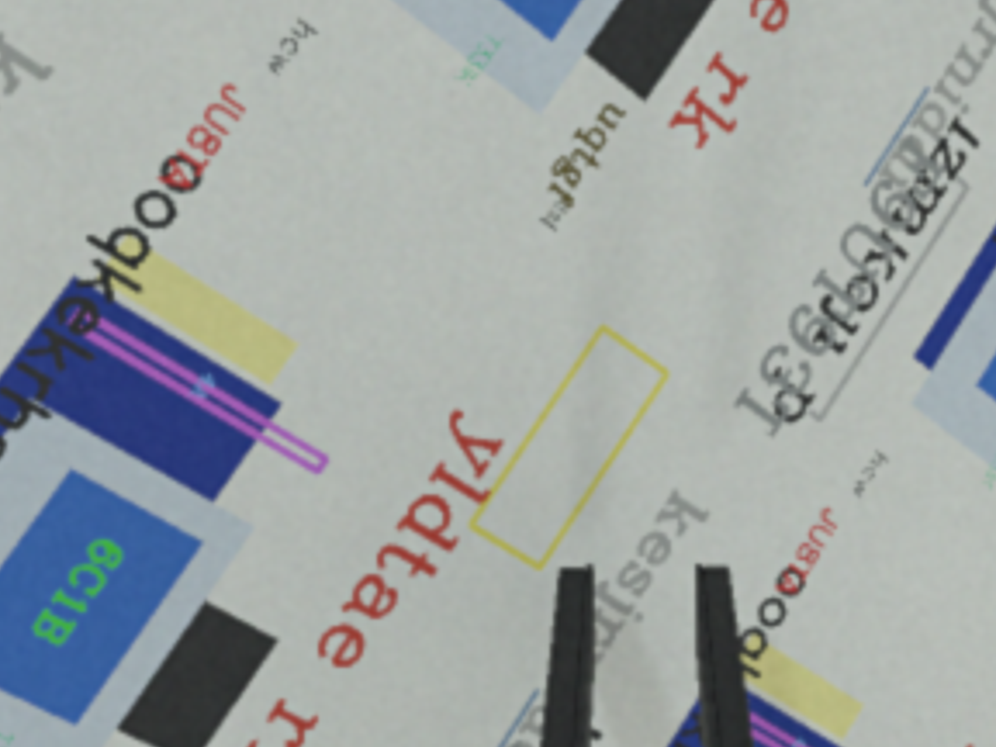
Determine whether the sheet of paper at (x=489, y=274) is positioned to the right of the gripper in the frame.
no
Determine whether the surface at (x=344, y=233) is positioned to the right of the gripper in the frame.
no
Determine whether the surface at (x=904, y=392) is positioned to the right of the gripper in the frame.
yes
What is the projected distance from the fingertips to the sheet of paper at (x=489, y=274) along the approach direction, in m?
roughly 0.011 metres
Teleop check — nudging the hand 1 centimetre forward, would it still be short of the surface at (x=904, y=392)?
yes
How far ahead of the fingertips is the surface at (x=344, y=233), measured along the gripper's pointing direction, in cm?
roughly 0.6 centimetres
